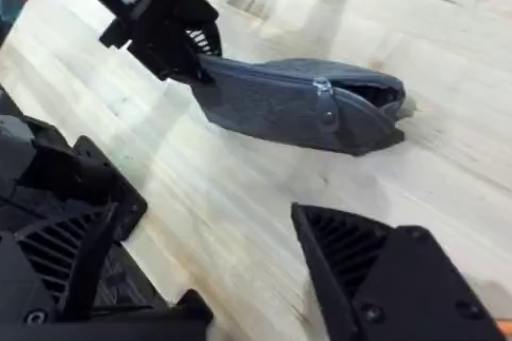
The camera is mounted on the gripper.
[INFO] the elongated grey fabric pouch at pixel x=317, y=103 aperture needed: 8.7 centimetres.
